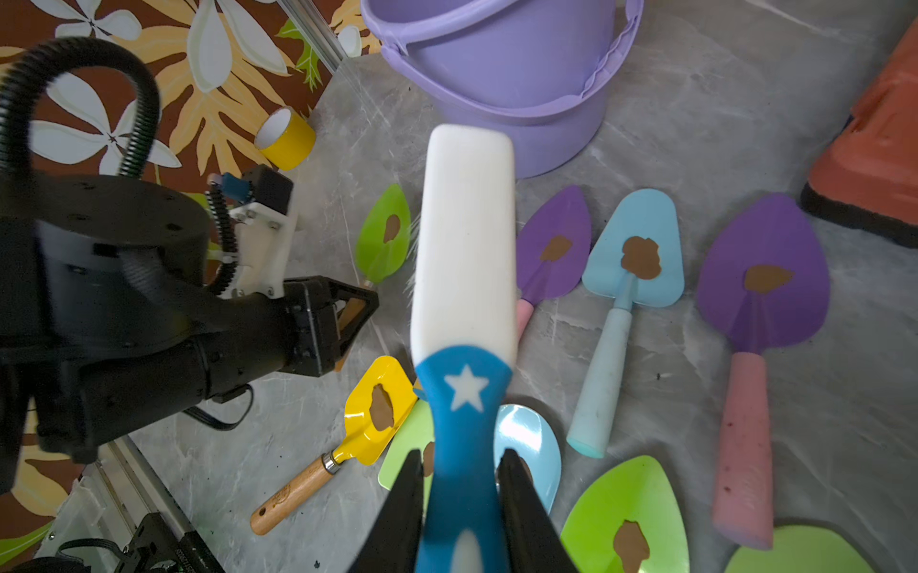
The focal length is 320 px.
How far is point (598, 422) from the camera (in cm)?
21.4
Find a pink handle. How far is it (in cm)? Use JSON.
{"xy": [744, 516], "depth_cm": 16.8}
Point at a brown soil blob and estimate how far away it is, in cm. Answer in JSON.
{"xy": [642, 257], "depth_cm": 26.5}
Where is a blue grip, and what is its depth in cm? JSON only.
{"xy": [460, 522], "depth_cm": 6.8}
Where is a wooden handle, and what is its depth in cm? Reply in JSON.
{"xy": [313, 476], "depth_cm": 30.1}
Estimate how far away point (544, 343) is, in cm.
27.8
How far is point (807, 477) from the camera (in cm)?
18.9
